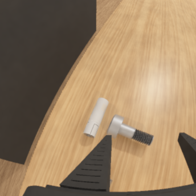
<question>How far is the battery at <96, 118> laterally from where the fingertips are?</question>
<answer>59 millimeters to the left</answer>
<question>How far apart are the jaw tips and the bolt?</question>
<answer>about 111 millimeters</answer>
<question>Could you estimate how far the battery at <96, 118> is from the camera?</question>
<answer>about 230 millimeters</answer>
